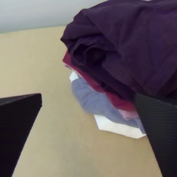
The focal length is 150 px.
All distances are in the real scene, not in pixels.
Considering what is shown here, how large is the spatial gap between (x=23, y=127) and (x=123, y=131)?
0.957 feet

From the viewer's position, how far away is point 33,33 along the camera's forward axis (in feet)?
1.882

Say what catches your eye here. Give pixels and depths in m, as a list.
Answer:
- dark garment (146, 46): 0.162 m

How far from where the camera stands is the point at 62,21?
1.989 ft

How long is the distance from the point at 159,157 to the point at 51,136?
1.126 feet

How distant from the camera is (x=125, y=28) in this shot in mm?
172

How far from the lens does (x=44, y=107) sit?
41.9 centimetres

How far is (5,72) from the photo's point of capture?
1.606ft

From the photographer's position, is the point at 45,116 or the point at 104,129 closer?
the point at 104,129

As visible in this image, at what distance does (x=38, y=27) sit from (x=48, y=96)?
377 mm

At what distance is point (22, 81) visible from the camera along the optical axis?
46.7 centimetres

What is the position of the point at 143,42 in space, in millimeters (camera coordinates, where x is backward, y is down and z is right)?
(-164, -53, 66)

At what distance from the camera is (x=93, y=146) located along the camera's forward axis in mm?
359

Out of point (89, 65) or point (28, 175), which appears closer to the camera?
point (89, 65)

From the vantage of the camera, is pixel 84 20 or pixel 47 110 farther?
pixel 47 110

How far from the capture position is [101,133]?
0.372 meters

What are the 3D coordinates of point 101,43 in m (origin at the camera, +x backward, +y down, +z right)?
(-0.214, -0.065, 0.019)

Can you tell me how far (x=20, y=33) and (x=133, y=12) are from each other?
56.2 cm
